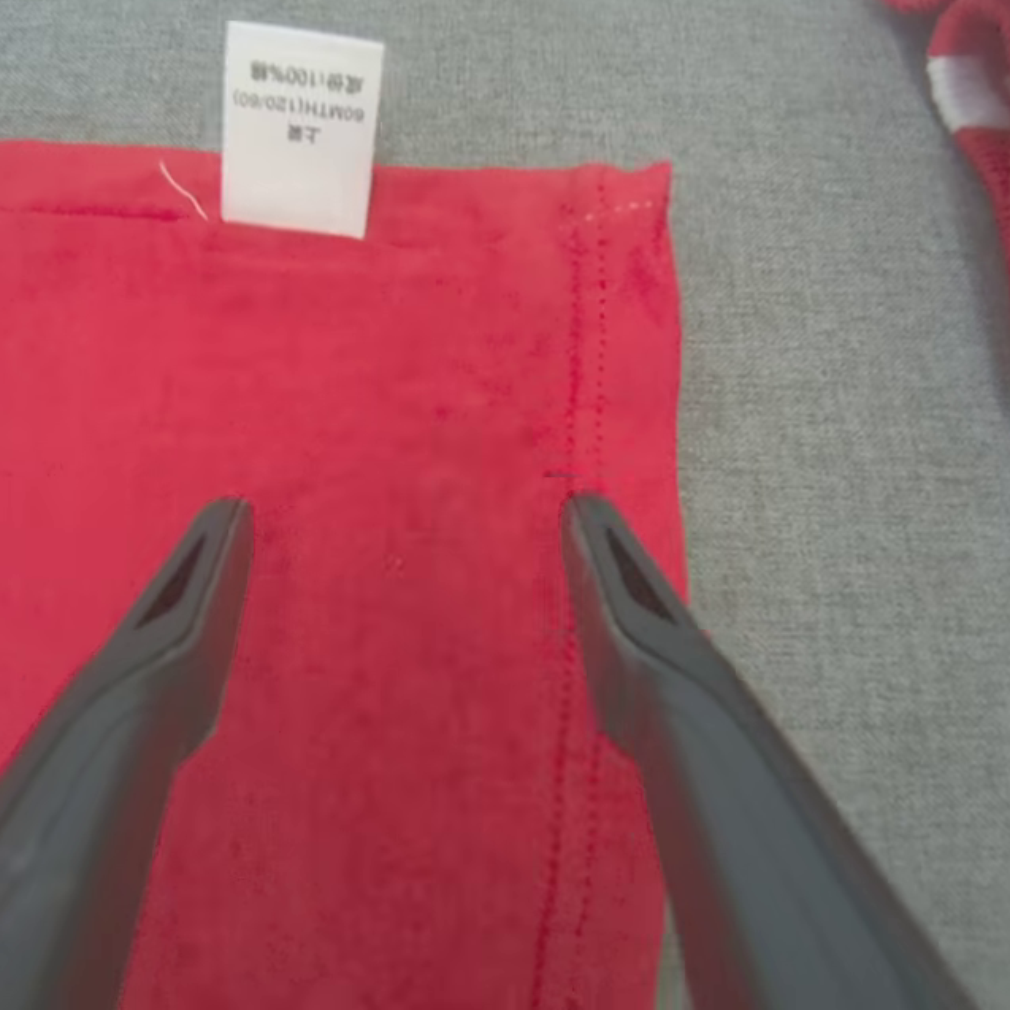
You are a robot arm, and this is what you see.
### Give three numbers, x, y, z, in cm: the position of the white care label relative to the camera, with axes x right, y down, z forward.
(-2.1, -6.5, 12.8)

